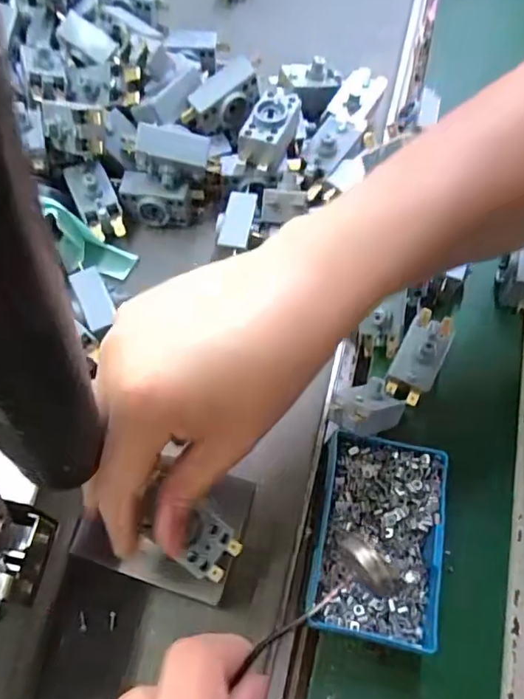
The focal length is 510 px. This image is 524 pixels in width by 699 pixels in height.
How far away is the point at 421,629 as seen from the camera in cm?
26.7

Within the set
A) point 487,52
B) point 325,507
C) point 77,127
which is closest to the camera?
point 325,507

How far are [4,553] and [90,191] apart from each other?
25.0cm

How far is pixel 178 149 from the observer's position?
345mm

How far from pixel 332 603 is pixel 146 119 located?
33.4 centimetres

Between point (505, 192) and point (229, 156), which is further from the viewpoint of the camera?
point (229, 156)

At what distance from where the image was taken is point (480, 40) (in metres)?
0.658

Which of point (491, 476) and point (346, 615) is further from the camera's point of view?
point (491, 476)

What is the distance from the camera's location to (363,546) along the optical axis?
0.950 ft

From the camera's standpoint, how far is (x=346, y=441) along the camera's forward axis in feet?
1.025

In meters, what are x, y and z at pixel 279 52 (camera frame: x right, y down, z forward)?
(0.013, -0.289, 0.563)

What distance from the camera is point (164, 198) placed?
35.7cm

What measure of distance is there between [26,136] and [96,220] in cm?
6.6

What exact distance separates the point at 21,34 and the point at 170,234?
0.220 metres

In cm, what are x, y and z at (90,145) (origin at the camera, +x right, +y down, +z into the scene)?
(-11.3, -12.9, 34.4)

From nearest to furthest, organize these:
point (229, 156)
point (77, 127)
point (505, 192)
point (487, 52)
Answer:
point (505, 192) → point (77, 127) → point (229, 156) → point (487, 52)

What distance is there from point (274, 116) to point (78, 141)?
0.419 feet

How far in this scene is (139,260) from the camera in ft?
1.184

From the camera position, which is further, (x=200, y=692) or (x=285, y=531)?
(x=285, y=531)

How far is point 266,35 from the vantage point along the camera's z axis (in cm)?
54.4

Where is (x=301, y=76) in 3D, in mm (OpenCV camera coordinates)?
(26, -195, 412)

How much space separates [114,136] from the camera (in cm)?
36.8

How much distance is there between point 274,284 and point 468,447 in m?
0.223
